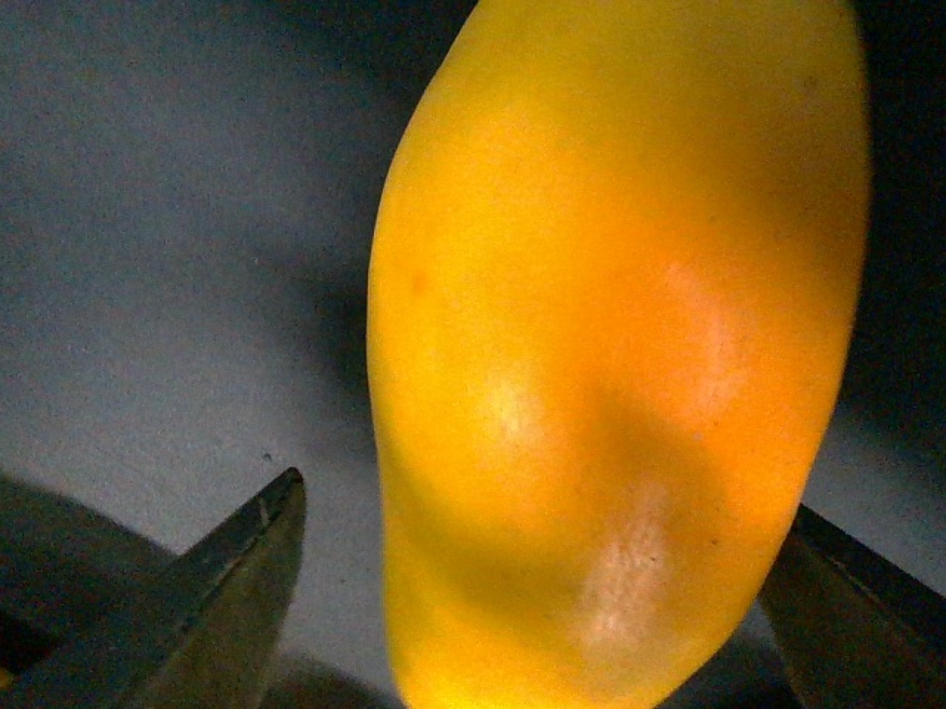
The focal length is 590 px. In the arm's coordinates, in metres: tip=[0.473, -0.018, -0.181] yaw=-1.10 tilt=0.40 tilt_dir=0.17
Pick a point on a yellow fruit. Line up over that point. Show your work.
Yellow fruit: at (618, 251)
Going straight down, the gripper lands at: (519, 493)
Gap right in the picture ≈ 0.001 m
Gap up in the picture ≈ 0.040 m
Picture right, in the arm's axes = (cos(yaw), sin(yaw)) = (cos(-1.10), sin(-1.10)) = (0.454, -0.891)
Picture up, in the arm's axes = (-sin(yaw), cos(yaw)) = (0.891, 0.454)
Move = gap right × picture right + gap up × picture up = 0.001 × (0.454, -0.891) + 0.040 × (0.891, 0.454) = (0.036, 0.017) m
New position = tip + move = (0.473, -0.018) + (0.036, 0.017) = (0.509, -0.001) m
Distance to move = √(0.036² + 0.017²) = 0.040 m
Lined up before moving (within 0.02 m)? 0.040 ≥ 0.02, so no
